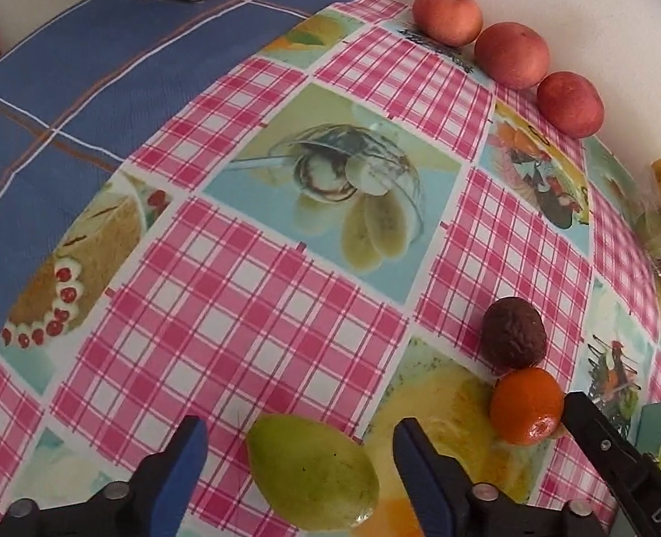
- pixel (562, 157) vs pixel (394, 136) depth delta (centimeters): 5.7
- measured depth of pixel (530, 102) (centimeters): 30.5
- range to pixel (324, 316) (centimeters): 15.5
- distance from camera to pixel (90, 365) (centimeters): 12.1
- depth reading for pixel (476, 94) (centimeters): 25.9
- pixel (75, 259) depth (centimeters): 13.7
